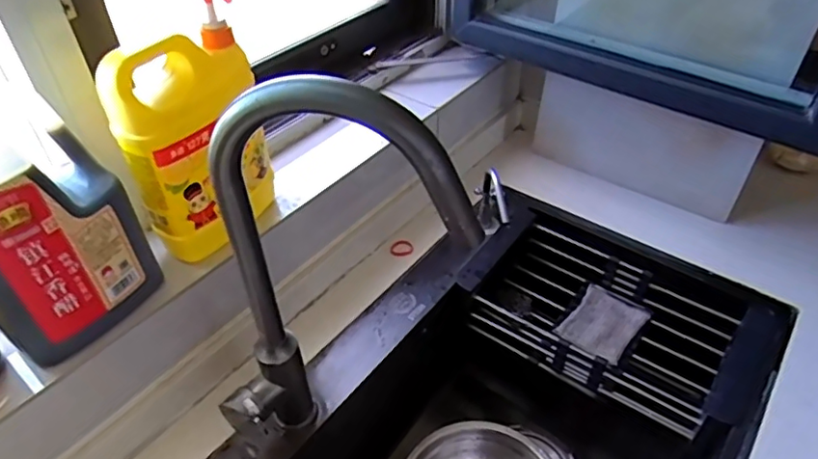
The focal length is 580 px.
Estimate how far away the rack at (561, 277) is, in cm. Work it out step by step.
Edge pixels: (483, 276), (754, 397)
True size ≈ 40.5 cm
Size in the image = √((754 - 483)² + (397 - 276)²) = 297 px
Depth = focal length · true size / size in the image = 580 · 40.5 / 297 = 79.1 cm
